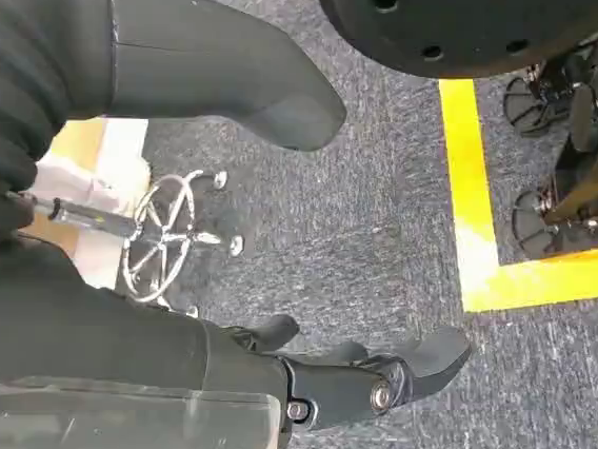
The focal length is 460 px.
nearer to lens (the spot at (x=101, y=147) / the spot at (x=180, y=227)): the spot at (x=180, y=227)
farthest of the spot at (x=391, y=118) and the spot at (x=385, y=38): the spot at (x=391, y=118)
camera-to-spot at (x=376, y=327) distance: 73.4 centimetres
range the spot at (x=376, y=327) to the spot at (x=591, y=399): 32.2 centimetres
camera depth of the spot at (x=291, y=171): 97.7 centimetres
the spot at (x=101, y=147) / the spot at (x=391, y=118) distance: 104.0 centimetres
